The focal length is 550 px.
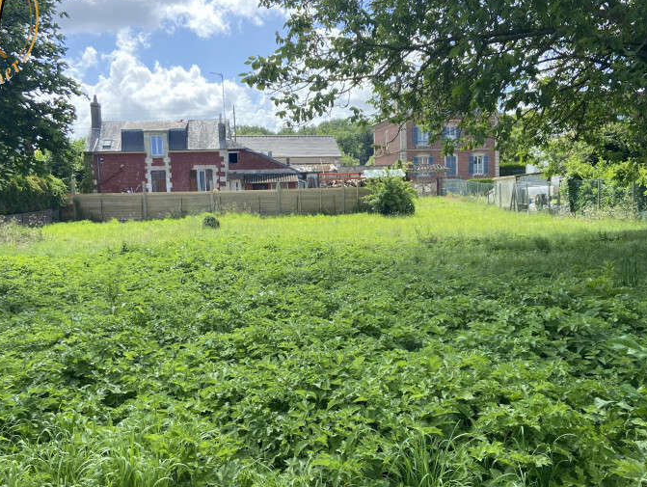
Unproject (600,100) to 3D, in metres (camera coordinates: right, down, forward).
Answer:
(6.65, -3.41, 13.29)

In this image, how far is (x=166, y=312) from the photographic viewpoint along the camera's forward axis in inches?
264

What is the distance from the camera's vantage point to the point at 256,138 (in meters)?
66.3

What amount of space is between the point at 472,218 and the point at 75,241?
14.9 metres

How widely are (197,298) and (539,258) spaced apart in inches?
255

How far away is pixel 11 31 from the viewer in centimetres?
983

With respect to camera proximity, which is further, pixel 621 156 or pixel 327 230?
pixel 327 230

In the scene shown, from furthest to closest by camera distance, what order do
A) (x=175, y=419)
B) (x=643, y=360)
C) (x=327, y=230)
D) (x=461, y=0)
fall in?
(x=327, y=230)
(x=461, y=0)
(x=643, y=360)
(x=175, y=419)

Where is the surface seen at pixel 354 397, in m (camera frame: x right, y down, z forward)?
(0.22, 1.08, 3.77)

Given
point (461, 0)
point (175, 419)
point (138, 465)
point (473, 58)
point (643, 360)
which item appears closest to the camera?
point (138, 465)

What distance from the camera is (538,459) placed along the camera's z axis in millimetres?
2877

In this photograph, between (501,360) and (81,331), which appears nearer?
(501,360)

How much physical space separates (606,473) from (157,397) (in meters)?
2.95

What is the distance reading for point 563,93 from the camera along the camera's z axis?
1319 centimetres

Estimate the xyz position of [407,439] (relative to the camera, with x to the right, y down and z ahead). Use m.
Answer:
(0.50, 1.16, 3.17)

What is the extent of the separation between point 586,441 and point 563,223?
61.9 feet

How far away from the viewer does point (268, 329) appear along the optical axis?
18.4 feet

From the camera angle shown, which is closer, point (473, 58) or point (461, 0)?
point (461, 0)

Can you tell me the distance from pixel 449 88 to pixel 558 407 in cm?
990

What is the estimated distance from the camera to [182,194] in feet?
89.1

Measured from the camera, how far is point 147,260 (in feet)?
38.2

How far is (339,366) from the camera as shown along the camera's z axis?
14.1 feet

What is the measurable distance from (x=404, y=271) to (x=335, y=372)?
5166 mm
